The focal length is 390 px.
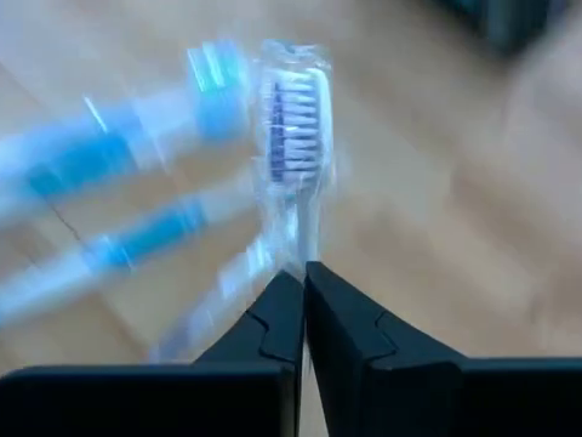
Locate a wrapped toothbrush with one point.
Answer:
[291, 145]

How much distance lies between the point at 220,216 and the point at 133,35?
0.396ft

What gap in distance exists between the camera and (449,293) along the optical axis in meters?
0.210

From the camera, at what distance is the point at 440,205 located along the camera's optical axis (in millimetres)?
220

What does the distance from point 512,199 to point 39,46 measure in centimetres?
28.4

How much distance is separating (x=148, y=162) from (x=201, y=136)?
3.2 centimetres

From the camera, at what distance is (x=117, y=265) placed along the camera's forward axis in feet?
0.632

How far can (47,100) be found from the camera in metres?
0.209

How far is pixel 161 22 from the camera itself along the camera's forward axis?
22.8 centimetres

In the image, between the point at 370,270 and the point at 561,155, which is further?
the point at 561,155

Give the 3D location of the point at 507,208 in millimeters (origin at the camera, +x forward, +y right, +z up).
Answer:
(224, 121, 6)

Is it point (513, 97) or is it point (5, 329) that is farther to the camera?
point (513, 97)

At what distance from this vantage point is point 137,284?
192 millimetres

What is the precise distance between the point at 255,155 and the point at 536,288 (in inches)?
6.61

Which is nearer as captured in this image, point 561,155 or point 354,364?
point 354,364

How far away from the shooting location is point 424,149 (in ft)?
0.742

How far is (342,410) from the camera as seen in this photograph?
7.4cm

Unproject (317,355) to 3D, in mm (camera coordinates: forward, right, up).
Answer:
(91, 6, -31)
